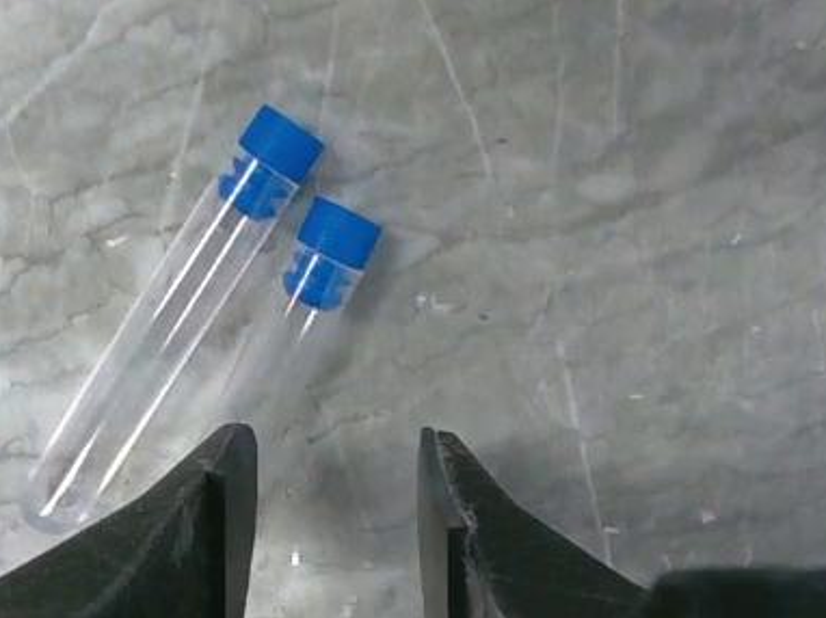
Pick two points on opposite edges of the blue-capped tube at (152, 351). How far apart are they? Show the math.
True size: about 8.7 cm
Opposite edges: (51, 530), (286, 117)
Size in the image = sqrt((286 - 51)^2 + (530 - 117)^2) = 475 px
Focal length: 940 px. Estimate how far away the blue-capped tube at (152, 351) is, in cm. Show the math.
Depth = focal length * true size / size in the image = 940 * 8.7 / 475 = 17.2 cm
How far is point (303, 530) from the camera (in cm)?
17.3
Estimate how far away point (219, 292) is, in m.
0.17
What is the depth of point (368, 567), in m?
0.17
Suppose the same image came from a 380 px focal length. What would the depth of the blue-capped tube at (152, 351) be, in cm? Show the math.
Depth = focal length * true size / size in the image = 380 * 8.7 / 475 = 7.0 cm
